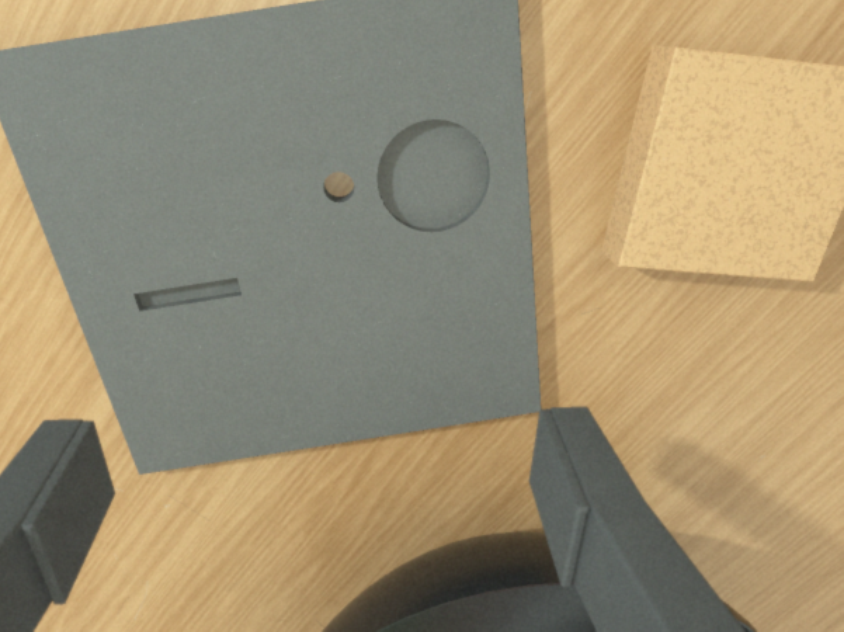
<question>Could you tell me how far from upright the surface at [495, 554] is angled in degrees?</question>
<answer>26 deg.</answer>
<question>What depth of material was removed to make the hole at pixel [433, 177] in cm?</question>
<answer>0.5 centimetres.</answer>
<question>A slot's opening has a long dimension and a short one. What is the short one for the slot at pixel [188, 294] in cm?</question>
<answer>0.8 centimetres.</answer>
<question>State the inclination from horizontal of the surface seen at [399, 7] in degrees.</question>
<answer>0 deg.</answer>
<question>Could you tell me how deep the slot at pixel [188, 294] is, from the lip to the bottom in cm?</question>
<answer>0.5 centimetres.</answer>
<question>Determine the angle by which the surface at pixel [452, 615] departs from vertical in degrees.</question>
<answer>90 deg.</answer>
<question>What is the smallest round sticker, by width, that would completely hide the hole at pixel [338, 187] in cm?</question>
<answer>1.2 centimetres.</answer>
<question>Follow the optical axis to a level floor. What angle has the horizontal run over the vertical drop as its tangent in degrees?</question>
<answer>26 deg.</answer>
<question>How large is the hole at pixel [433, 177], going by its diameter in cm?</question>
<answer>4.5 centimetres.</answer>
